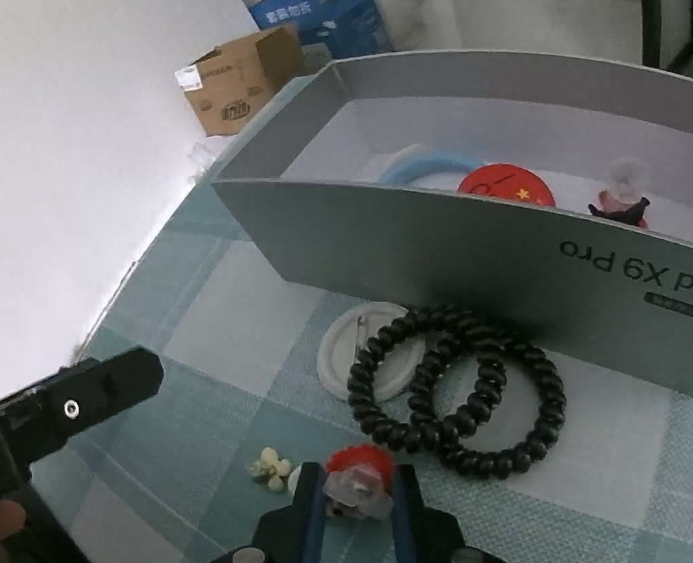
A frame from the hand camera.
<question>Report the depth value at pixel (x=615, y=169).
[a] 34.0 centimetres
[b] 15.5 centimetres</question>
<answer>b</answer>
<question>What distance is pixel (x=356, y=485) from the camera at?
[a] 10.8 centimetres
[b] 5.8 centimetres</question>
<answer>a</answer>
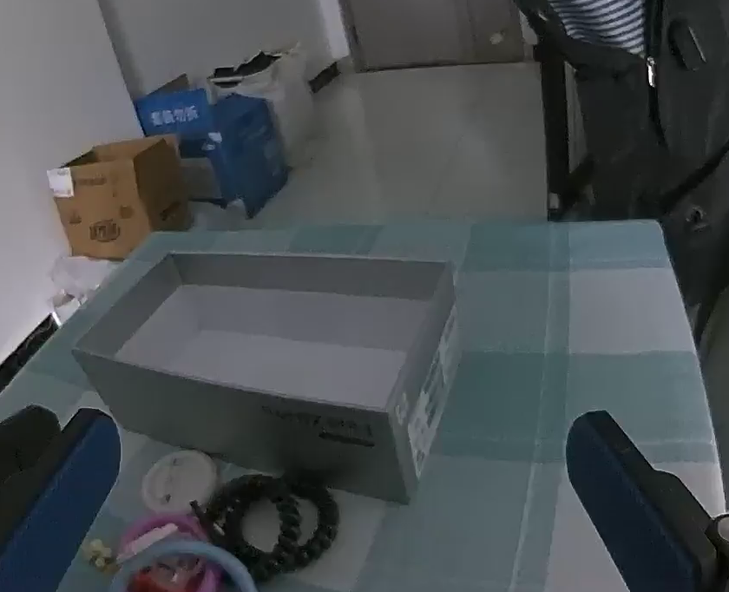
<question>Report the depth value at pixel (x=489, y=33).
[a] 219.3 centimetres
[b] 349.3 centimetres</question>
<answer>a</answer>
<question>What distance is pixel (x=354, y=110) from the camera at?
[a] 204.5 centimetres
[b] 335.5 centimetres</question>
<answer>a</answer>
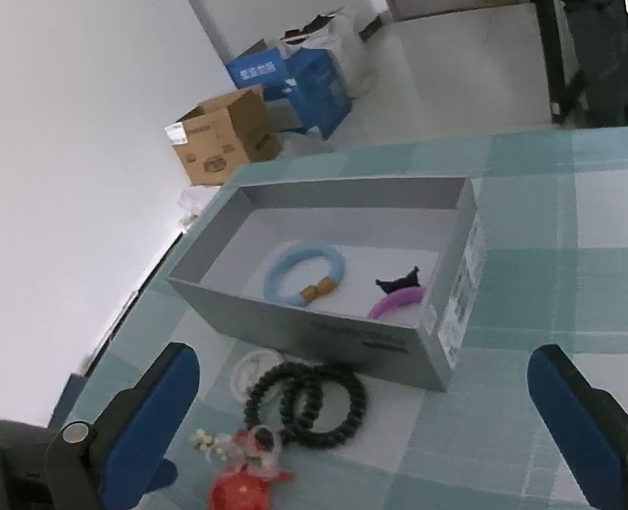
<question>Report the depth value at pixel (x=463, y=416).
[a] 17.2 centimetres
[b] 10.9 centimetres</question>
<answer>a</answer>
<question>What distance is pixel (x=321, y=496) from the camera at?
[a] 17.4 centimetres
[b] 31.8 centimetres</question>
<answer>a</answer>
